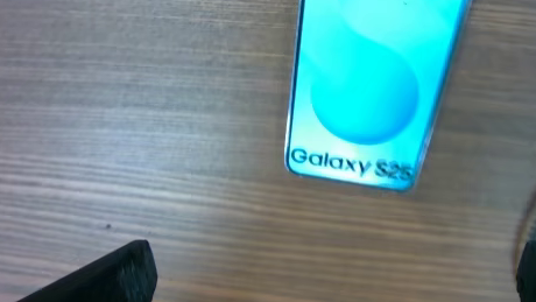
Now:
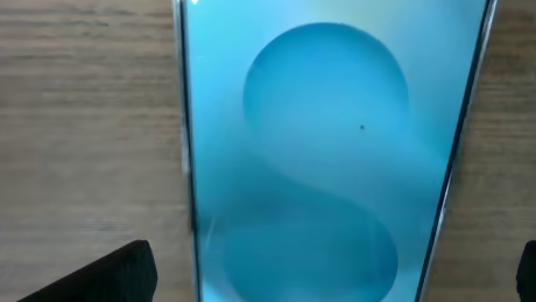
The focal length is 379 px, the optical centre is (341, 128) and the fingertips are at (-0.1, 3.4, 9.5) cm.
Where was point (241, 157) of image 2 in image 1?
[333, 20]
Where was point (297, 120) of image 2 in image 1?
out of view
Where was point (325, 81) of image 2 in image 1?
out of view
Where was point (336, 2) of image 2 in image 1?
out of view
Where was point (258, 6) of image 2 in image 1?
out of view
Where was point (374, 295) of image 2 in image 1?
[402, 124]
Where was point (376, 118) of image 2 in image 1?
out of view
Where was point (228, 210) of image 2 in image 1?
[320, 56]
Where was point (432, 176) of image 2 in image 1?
[445, 41]
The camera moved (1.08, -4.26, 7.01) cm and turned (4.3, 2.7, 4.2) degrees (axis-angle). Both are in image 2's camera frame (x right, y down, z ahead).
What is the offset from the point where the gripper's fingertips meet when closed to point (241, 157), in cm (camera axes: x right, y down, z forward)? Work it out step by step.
Same point in image 1: (333, 20)
Lens distortion: small
Without the rotation = (333, 20) rotated by (-4.3, -2.7, -4.2) degrees = (309, 51)
Shift in y = 51 - 157 = -106 px
Pixels from centre = 51 - 128 = -77 px
Depth = (focal length * move down - pixels from centre * move ahead) / shift = (379 * (-4.26) - (-77) * 7.01) / (-106) = (-1614.54 - (-539.77)) / (-106) = -1074.77 / (-106) = 10.1 cm
Right of the camera = (x - centre x) * depth / focal length = (241 - 341) * 10.1 / 379 = -2.7 cm
Down from the camera = (y - centre y) * depth / focal length = (157 - 128) * 10.1 / 379 = 0.8 cm
From the fingertips = (right, down, depth) - fingertips = (-2.7, 0.8, 10.1) - (-0.1, 3.4, 9.5) = (-2.6, -2.6, 0.6) cm
Between the fingers? no
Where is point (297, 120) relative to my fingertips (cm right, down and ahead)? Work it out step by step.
Same point in image 1: out of view, so can't triangulate
Estimated depth ≈ 9.5 cm
Right of the camera = (x - centre x) * depth / focal length = (297 - 341) * 9.5 / 379 = -1.1 cm
Down from the camera = (y - centre y) * depth / focal length = (120 - 128) * 9.5 / 379 = -0.2 cm
From the fingertips = (right, down, depth) - fingertips = (-1.1, -0.2, 9.5) - (-0.1, 3.4, 9.5) = (-1.0, -3.6, 0.0) cm
Between the fingers? no
